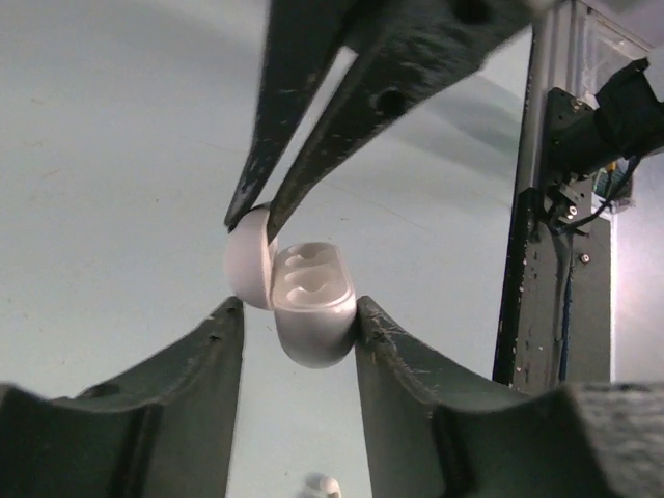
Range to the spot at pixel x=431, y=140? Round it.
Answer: 50 centimetres, roughly.
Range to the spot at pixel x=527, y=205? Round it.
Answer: 52 centimetres, roughly.
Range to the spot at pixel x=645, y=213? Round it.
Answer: 60 centimetres, roughly.
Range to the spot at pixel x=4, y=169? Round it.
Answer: 33 centimetres, roughly.
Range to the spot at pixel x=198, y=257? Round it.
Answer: 36 centimetres, roughly.
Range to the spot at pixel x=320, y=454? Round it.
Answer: 35 centimetres, roughly.
